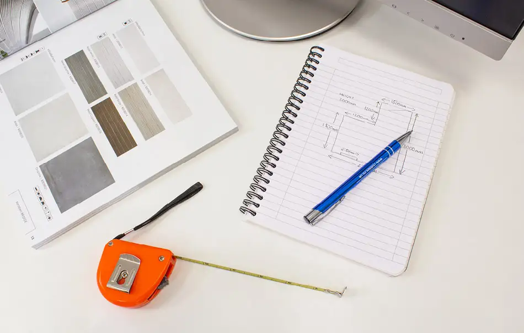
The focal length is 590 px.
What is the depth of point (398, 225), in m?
0.58
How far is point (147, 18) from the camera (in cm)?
68.6
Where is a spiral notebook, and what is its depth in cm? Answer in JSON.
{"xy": [345, 143], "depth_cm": 61.6}
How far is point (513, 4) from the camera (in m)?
0.51
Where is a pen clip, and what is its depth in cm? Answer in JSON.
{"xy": [327, 211], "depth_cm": 58.9}
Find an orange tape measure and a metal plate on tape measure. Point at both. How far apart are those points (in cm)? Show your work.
Orange tape measure: at (151, 266), depth ≈ 57.2 cm
Metal plate on tape measure: at (124, 273), depth ≈ 57.1 cm
Gap in the image plane ≈ 2.7 cm
Depth gap = 57.2 - 57.1 = 0.1 cm
Total distance = sqrt(gap in the image plane^2 + depth gap^2) = sqrt(2.7^2 + 0.1^2) = 2.7 cm
